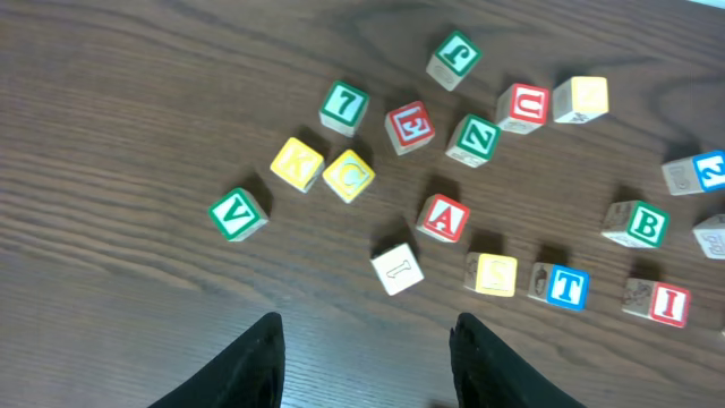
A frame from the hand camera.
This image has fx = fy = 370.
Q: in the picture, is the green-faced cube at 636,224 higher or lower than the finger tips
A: higher
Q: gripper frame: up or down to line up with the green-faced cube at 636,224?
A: down
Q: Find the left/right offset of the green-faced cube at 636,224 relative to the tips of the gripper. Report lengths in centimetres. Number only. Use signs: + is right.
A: +21.7
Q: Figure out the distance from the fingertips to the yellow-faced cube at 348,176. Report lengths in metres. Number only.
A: 0.195
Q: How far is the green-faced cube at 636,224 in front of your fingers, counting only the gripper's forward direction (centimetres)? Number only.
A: 18.5
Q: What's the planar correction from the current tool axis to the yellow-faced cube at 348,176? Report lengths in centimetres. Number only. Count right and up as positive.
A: (-1.3, -3.2)
